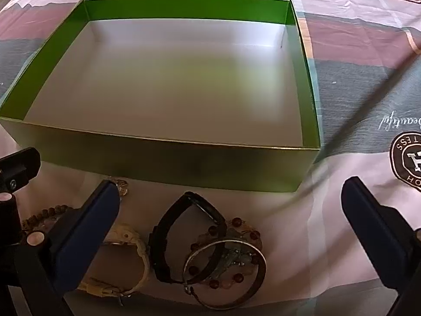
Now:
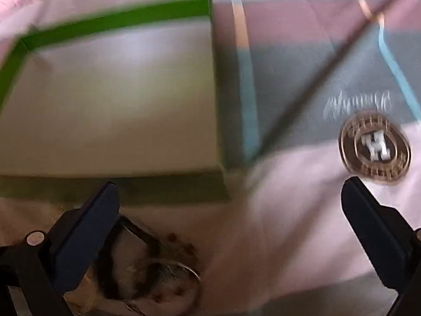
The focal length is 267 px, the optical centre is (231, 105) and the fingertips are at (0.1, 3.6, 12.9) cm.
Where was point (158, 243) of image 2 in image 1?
[225, 225]
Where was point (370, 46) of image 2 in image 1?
[416, 76]
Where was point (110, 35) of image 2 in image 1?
[174, 20]
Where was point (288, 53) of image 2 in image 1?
[347, 69]
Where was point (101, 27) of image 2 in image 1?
[167, 12]
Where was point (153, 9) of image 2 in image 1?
[224, 4]
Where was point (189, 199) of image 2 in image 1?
[262, 185]
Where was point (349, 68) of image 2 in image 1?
[399, 92]
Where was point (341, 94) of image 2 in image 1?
[393, 113]
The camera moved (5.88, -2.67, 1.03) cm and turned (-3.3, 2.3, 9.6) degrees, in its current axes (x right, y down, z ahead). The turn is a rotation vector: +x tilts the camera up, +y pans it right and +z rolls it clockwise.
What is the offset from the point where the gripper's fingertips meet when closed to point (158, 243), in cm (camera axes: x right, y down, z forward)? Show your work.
In image 1: (225, 225)
Lens distortion: too large to triangulate
Estimated depth ≈ 18.1 cm
Right of the camera ≈ -5.6 cm
Down from the camera ≈ 10.6 cm
From the fingertips = (right, down, depth) - fingertips = (-5.6, 10.6, 18.1) - (0.1, 3.6, 12.9) = (-5.7, 7.0, 5.2) cm
Between the fingers? no
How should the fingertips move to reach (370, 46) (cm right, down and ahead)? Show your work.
In image 1: (416, 76)
Lens distortion: too large to triangulate
Estimated depth ≈ 30.1 cm
Right of the camera ≈ 17.8 cm
Down from the camera ≈ -7.5 cm
From the fingertips = (right, down, depth) - fingertips = (17.8, -7.5, 30.1) - (0.1, 3.6, 12.9) = (17.7, -11.1, 17.2) cm
Between the fingers? no
